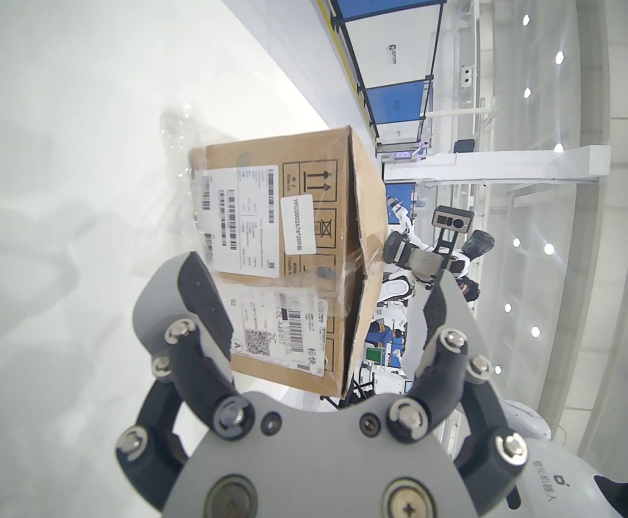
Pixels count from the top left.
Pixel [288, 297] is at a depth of 22 centimetres.
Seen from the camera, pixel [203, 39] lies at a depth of 23 centimetres.
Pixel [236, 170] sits 21 centimetres from the camera.
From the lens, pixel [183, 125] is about 22 centimetres away.
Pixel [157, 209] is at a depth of 20 centimetres.
